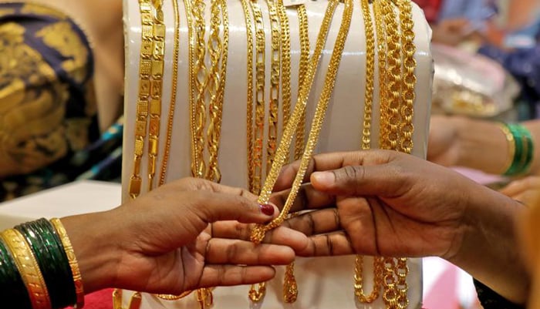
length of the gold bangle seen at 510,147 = 60 millimetres.
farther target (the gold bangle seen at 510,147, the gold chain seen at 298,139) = The gold bangle.
